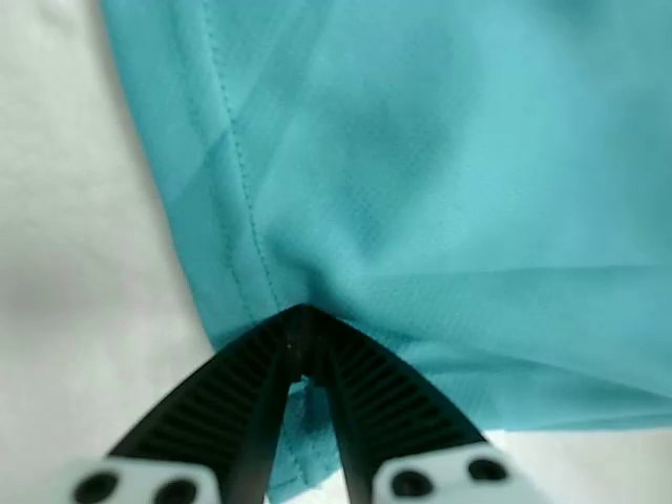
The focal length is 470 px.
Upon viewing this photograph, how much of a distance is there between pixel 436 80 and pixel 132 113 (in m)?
0.065

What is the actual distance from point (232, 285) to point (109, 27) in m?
0.060

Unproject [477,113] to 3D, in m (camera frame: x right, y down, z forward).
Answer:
(0.031, -0.031, 0.105)

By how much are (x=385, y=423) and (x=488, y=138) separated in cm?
6.6

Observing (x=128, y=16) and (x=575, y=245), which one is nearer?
(x=128, y=16)

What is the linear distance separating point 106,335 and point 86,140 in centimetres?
4.9

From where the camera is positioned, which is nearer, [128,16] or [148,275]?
[128,16]

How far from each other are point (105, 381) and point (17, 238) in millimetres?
43

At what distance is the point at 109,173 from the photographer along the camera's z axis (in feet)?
0.356

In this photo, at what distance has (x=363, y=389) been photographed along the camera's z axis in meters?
0.091

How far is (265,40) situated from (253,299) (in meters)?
0.059

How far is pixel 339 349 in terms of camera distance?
4.08 inches

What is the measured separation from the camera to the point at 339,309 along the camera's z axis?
0.383ft

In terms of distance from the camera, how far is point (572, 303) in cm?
12.0

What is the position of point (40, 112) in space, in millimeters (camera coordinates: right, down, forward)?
(-65, -31, 104)

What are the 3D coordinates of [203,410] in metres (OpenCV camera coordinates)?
(-0.024, 0.029, 0.087)

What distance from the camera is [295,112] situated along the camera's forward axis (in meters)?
0.105

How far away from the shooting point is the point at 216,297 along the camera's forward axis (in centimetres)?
11.8

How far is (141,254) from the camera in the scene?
115 mm

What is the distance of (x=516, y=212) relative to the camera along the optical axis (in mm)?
112
